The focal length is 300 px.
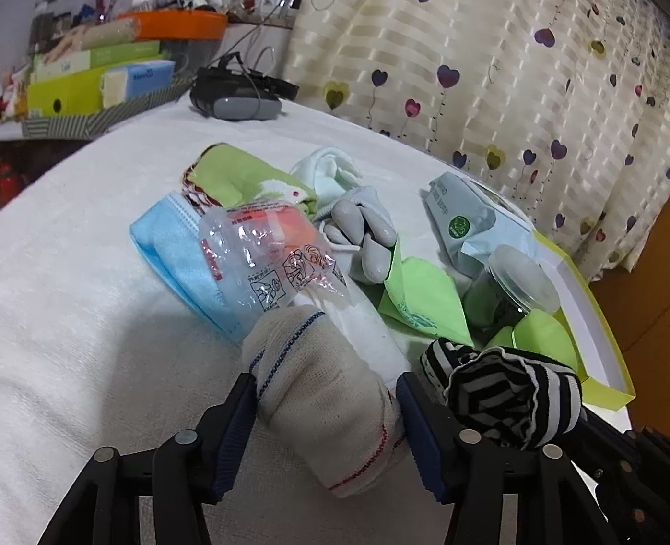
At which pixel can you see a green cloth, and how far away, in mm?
(240, 177), 184 mm

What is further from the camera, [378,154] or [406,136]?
[406,136]

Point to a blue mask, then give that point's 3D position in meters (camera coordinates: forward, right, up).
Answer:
(173, 254), at (0.125, -0.076, 0.010)

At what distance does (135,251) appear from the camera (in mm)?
162

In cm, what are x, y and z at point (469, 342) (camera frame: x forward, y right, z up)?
(18.9, 9.5, -4.7)

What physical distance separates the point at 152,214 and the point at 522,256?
0.261 meters

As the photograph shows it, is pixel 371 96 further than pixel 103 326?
Yes

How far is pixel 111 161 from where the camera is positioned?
0.230 metres

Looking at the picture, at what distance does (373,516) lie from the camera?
0.098 metres

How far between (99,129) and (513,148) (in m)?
0.937

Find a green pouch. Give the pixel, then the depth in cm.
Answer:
[422, 297], 20.8 cm

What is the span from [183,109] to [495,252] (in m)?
0.479

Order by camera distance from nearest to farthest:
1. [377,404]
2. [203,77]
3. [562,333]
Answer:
[377,404]
[562,333]
[203,77]

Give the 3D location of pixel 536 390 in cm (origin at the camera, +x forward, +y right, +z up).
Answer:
(8.4, 7.5, -4.1)

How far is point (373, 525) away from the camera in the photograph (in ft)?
0.312

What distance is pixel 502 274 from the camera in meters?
0.184

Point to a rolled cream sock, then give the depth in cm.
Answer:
(317, 374), 9.7 cm

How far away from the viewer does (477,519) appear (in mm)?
40

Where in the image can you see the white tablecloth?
(63,312)

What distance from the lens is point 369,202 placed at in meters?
0.183

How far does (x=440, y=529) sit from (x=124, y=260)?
23.8 cm

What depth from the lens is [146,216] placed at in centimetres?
13.0

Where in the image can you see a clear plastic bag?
(269, 259)
